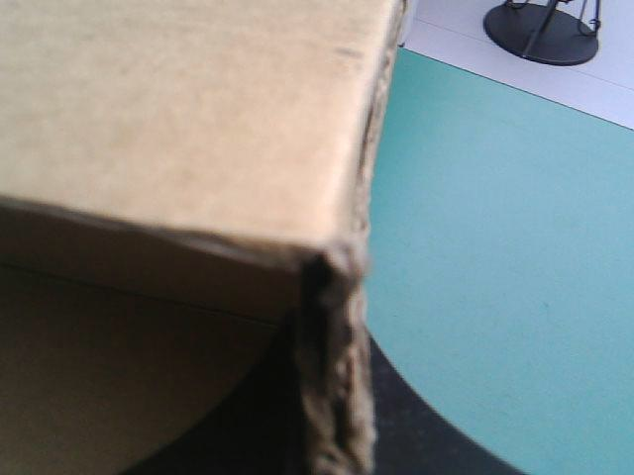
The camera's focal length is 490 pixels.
- how far away is the point at (x=596, y=390) from the point at (x=476, y=93)
In meters, please.
= 0.265
- Distance, the point at (x=601, y=172) to the point at (x=471, y=374) (meters)?
= 0.215
- What's the range from the camera to the point at (x=413, y=266) (meters)?
= 0.308
- Tell me: the point at (x=471, y=374) or the point at (x=601, y=172), which is nearer the camera?
= point at (x=471, y=374)
- Depth of the point at (x=496, y=385) from the viewer (meters)?
= 0.263
